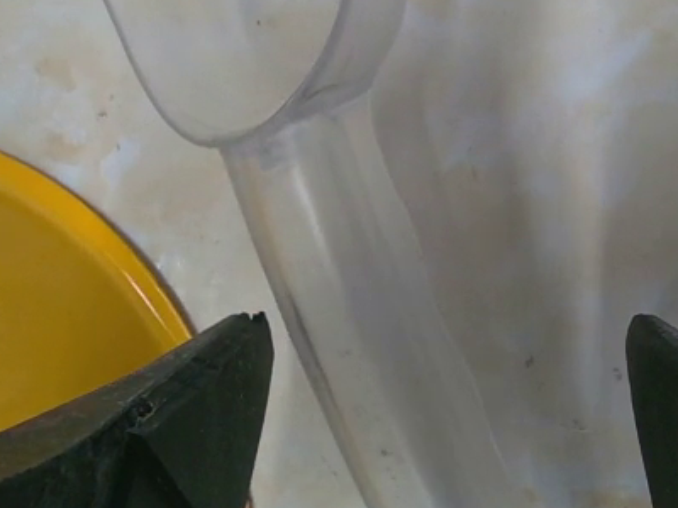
The real-world distance between the surface at x=663, y=310 and the surface at x=7, y=132 is approximately sixteen centimetres.
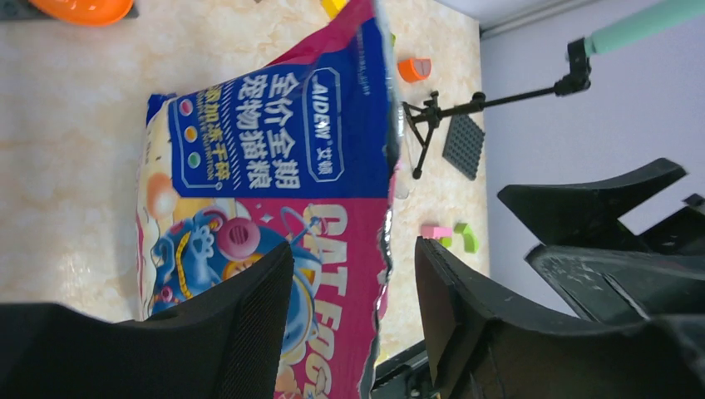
The real-world distance between the surface at x=320, y=298 and the surface at x=441, y=366 is approximately fifteen centimetres.
